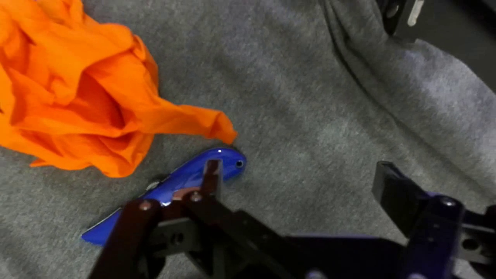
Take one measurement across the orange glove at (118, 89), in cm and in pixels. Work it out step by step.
Physical size ≈ 9.2 cm
Endpoints: (118, 24), (118, 177)
Size in pixels = 177 − 24 = 153 px
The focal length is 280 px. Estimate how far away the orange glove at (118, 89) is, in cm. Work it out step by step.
Distance from the camera = focal length × physical size ÷ size in pixels = 280 × 9.2 ÷ 153 = 16.8 cm
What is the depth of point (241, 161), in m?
0.231
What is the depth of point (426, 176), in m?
0.265
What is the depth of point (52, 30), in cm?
16.4
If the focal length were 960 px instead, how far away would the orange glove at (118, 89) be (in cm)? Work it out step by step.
Distance from the camera = focal length × physical size ÷ size in pixels = 960 × 9.2 ÷ 153 = 57.7 cm
